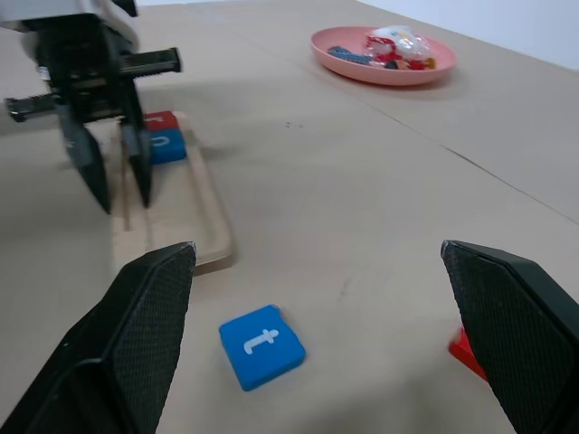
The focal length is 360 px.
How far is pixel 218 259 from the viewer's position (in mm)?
195

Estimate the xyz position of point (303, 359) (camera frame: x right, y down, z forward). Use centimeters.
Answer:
(0.8, 6.1, 15.3)

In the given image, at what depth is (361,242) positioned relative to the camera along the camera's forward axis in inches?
8.35

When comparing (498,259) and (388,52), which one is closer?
(498,259)

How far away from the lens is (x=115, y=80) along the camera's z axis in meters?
0.206

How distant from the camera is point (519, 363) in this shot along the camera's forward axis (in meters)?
0.069

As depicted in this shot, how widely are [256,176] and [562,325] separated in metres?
0.214

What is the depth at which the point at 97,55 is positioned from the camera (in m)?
0.197

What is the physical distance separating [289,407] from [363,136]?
0.238 metres

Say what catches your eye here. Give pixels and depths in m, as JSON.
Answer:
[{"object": "blue tile", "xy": [166, 146], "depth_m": 0.254}]

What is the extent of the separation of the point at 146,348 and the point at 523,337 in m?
0.072

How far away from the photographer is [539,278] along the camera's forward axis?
7.1cm

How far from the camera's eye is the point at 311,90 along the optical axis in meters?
0.388

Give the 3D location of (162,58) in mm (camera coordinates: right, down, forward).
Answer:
(-77, -100, 224)

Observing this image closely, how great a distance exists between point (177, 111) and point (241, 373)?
253 millimetres

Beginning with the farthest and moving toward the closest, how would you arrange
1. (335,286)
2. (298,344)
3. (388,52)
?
(388,52) → (335,286) → (298,344)

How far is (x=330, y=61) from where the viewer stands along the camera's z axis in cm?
42.2

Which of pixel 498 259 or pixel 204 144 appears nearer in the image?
pixel 498 259
